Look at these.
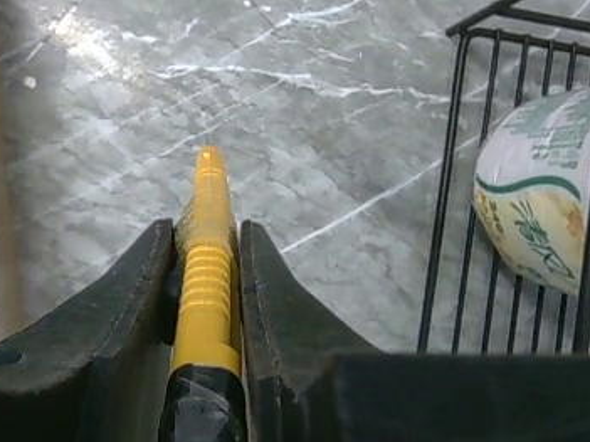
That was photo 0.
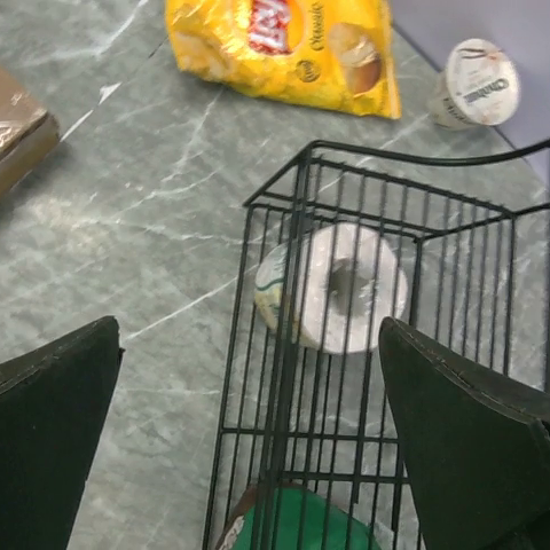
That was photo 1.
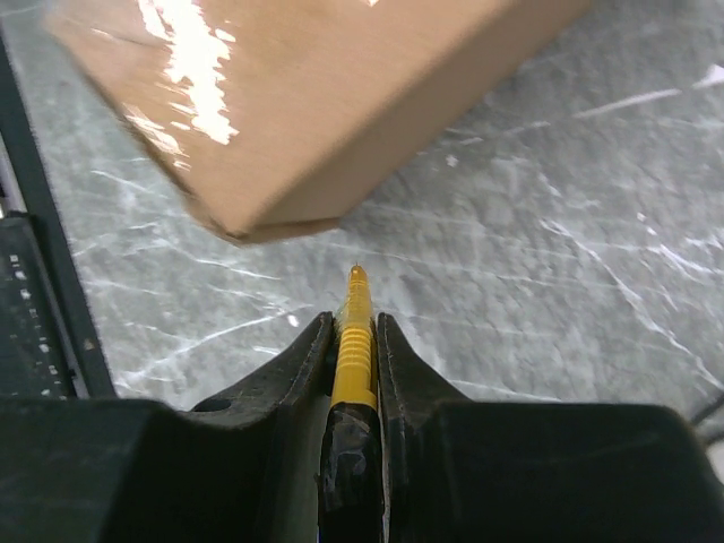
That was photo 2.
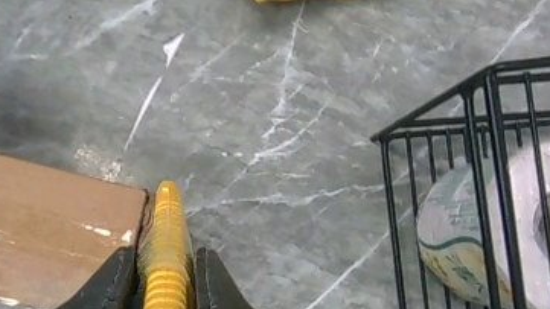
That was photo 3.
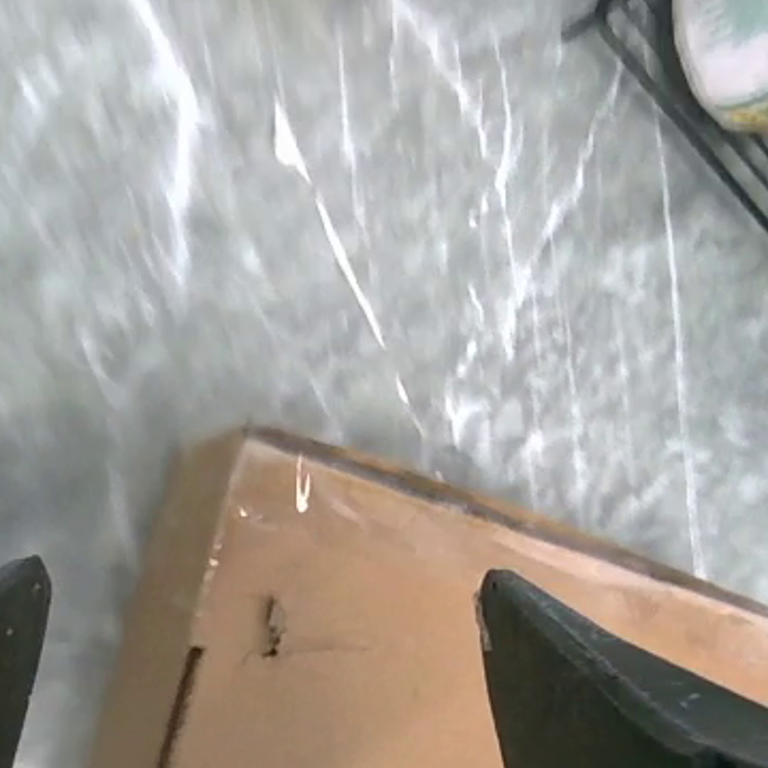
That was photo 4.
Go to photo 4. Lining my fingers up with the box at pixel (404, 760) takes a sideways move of 0.041 m right.
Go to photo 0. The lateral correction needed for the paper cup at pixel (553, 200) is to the right.
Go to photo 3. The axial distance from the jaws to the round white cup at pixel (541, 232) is 0.114 m.
